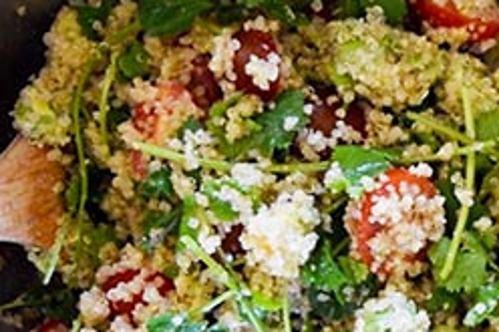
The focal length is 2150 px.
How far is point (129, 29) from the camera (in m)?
0.598
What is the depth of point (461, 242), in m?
0.577
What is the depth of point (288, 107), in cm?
57.8
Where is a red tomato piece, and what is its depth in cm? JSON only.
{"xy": [393, 220], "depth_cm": 56.7}
